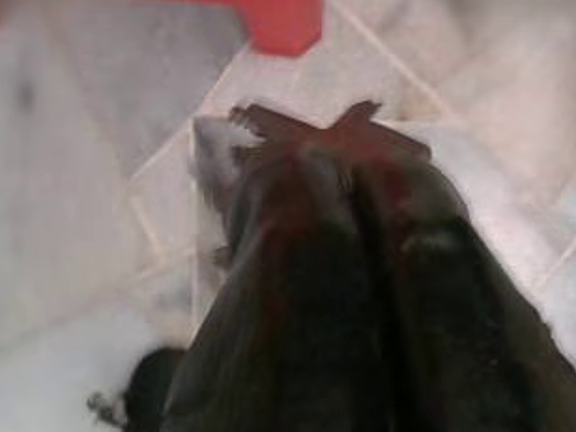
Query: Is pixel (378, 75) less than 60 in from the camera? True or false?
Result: True
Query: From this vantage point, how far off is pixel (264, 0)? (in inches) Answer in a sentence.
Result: From the lens, pixel (264, 0) is about 20.7 in away.
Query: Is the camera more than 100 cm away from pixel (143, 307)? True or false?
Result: False
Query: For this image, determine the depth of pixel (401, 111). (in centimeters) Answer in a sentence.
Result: In this image, the depth of pixel (401, 111) is roughly 66.1 cm.
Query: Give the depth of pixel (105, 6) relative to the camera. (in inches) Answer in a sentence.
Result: The camera sees pixel (105, 6) at a depth of 25.2 in.
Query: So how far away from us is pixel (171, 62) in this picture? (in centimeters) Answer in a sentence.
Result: In this image, the depth of pixel (171, 62) is roughly 64.3 cm.
